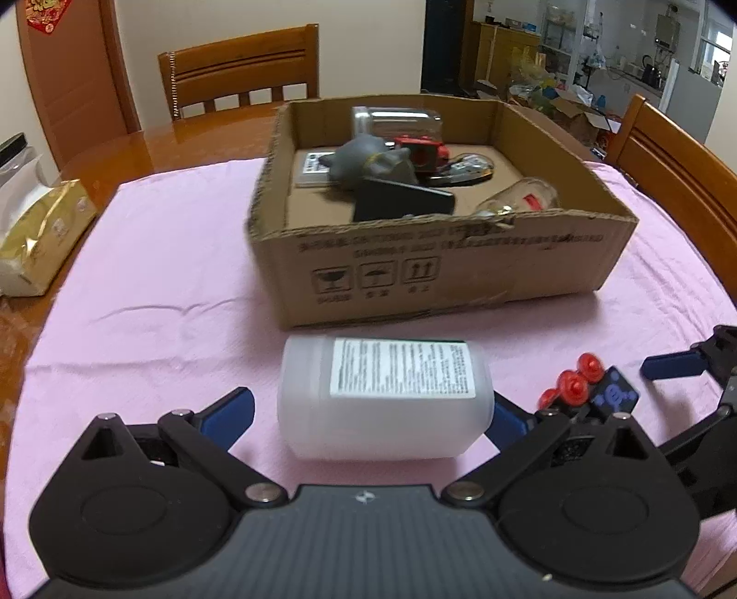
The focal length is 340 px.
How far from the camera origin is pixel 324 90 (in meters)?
1.723

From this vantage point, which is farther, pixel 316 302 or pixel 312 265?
pixel 316 302

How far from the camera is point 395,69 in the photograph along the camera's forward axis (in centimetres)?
166.1

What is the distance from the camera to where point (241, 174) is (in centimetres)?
33.7

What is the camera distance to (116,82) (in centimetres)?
125.7

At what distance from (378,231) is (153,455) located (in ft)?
0.434

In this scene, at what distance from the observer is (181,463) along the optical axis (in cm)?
7.6

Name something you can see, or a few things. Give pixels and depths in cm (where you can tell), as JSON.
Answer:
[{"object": "gold packet", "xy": [42, 235]}, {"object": "wooden table", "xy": [115, 152], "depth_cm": 43.5}, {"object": "clear jar", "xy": [396, 122]}, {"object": "white bottle", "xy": [383, 396], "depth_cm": 10.6}]

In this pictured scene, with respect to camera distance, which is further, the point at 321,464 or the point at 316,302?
the point at 316,302

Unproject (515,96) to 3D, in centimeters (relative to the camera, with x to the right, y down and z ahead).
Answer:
(155.5, -220.7, 279.2)

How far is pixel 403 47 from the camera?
5.066 ft

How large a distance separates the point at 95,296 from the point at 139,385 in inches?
4.56

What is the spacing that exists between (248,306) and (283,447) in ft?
0.332

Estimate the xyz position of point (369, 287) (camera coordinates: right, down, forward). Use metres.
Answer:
(0.002, -0.012, 0.190)

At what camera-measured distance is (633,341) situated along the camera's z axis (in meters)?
0.207

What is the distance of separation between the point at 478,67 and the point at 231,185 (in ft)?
12.287

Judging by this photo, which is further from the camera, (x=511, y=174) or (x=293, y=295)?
(x=511, y=174)

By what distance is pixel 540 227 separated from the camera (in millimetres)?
170
